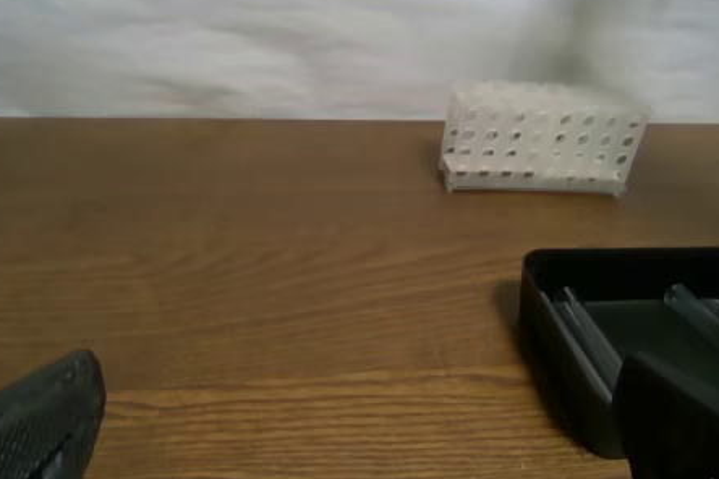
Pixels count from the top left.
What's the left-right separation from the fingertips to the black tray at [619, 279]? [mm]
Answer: right: 181
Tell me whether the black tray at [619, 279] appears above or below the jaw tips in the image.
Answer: above
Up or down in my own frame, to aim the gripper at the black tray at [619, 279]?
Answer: down
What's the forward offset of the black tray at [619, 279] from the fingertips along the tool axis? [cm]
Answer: 23.9
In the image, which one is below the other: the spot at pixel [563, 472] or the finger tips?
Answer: the spot at pixel [563, 472]
